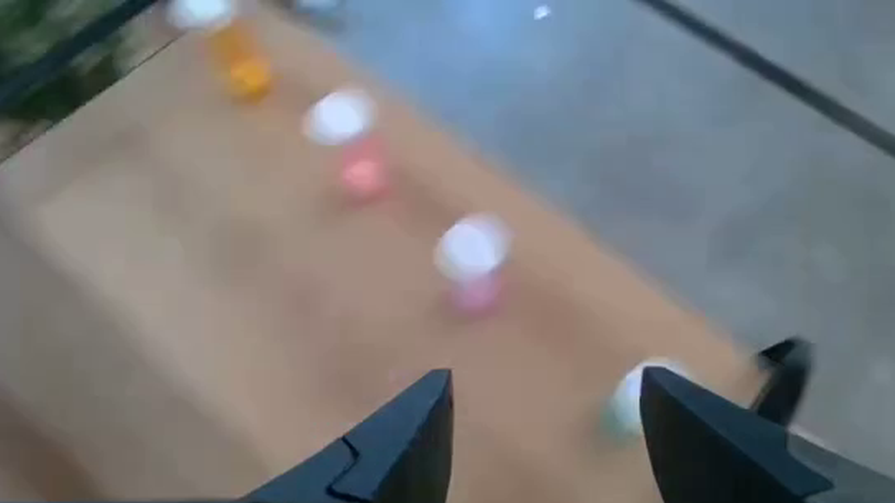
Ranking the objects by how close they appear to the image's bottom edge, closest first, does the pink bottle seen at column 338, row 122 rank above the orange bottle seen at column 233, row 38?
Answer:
Yes
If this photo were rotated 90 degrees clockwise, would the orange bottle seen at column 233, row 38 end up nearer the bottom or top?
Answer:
Top
